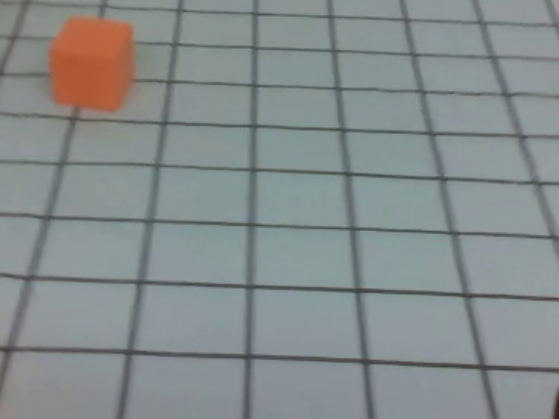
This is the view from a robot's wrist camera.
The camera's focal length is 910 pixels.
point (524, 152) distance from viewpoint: 19 inches
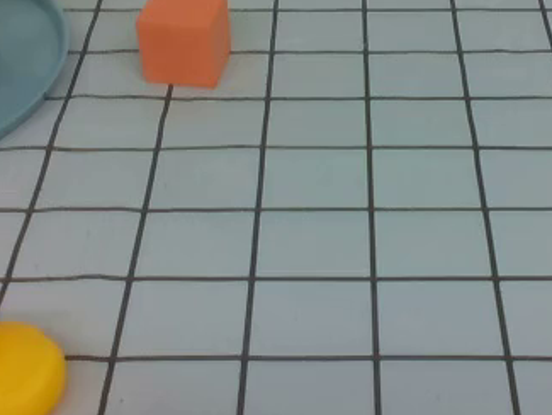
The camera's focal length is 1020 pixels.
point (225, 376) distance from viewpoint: 14 inches
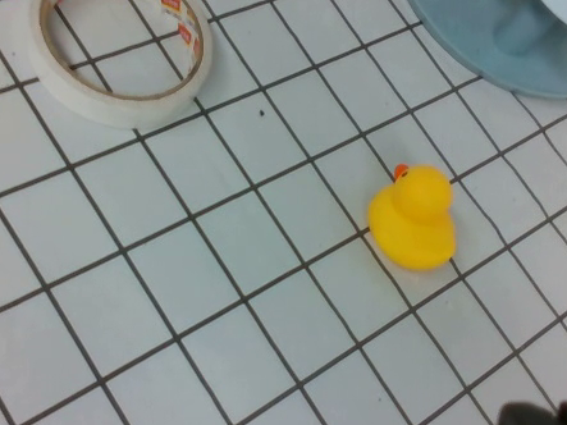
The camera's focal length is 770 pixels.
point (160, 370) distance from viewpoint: 13 inches
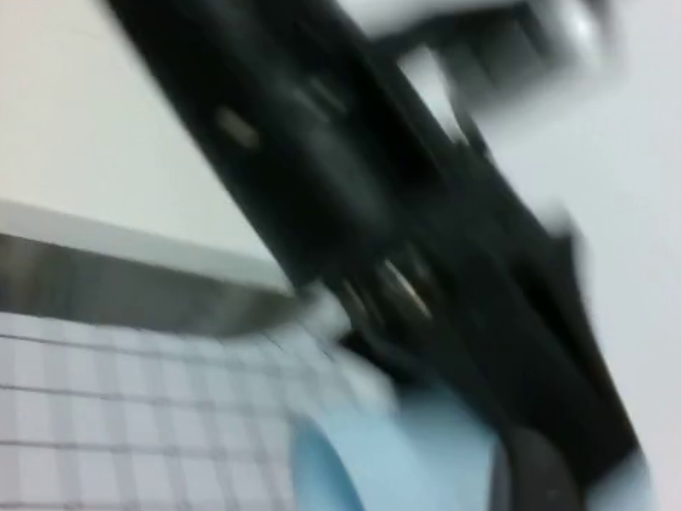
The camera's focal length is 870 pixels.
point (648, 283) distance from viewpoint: 22 inches
